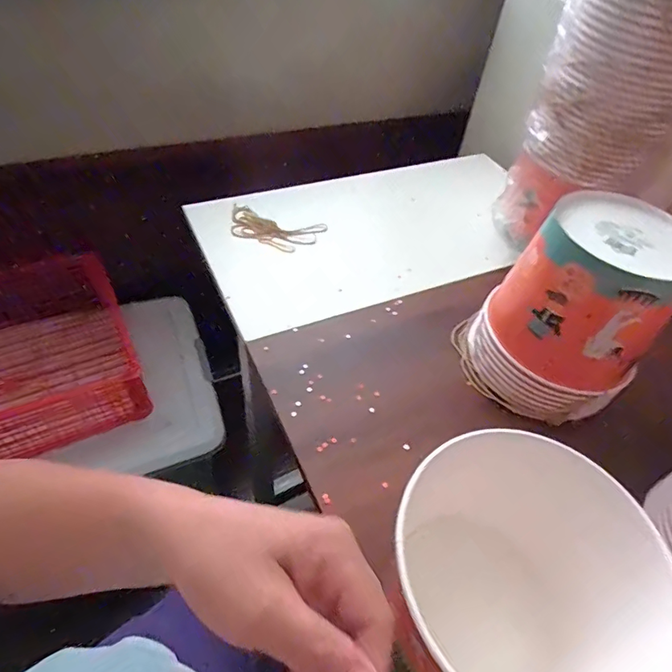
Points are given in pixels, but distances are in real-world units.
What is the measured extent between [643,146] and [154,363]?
1.066 meters

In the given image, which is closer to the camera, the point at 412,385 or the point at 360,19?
the point at 412,385

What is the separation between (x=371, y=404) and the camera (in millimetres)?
480

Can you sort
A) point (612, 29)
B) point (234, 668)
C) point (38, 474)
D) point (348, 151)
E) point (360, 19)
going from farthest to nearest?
1. point (348, 151)
2. point (360, 19)
3. point (234, 668)
4. point (612, 29)
5. point (38, 474)

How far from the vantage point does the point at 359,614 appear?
0.192 metres

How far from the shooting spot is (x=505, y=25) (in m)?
0.886

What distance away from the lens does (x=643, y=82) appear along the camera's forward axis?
19.08 inches

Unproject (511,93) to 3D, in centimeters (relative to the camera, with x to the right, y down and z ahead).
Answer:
(38.0, -52.7, 98.3)

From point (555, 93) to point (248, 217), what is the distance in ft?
1.403

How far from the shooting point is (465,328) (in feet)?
1.828

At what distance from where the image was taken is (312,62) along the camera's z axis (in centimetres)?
83.3

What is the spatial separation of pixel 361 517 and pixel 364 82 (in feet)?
2.841

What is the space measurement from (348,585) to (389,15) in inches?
37.37

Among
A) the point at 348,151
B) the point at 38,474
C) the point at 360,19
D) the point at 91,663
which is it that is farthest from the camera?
the point at 348,151

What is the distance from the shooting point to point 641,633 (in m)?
0.257

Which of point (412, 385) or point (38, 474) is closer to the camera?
point (38, 474)

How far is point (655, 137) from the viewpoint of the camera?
20.45 inches

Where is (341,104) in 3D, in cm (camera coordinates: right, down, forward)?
(1.1, -48.6, 95.2)

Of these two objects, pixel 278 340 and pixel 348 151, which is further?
pixel 348 151

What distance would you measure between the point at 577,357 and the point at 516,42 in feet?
2.612

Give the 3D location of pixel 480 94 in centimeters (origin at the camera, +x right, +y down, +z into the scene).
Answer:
(31.4, -52.5, 98.7)

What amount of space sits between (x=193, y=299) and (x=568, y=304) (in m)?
0.864

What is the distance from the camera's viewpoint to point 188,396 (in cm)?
120.3
